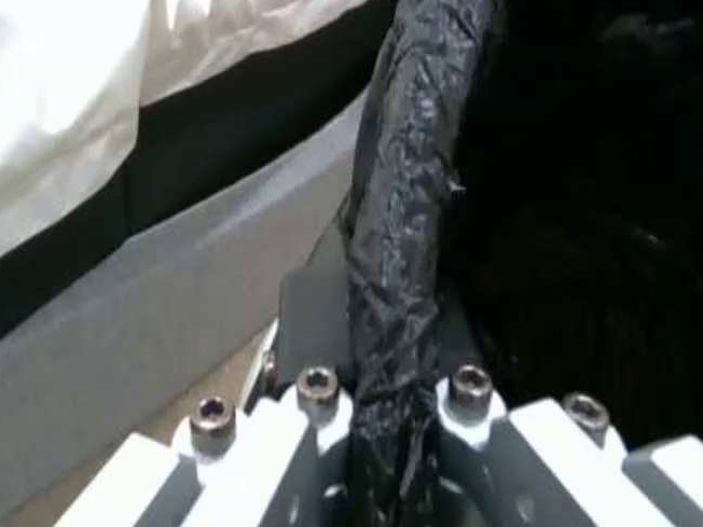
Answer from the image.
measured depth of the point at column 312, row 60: 70 centimeters.
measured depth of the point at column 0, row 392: 45 centimeters.
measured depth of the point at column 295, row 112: 70 centimeters.
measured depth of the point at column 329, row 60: 74 centimeters.
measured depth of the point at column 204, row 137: 56 centimeters.
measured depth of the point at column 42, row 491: 54 centimeters.
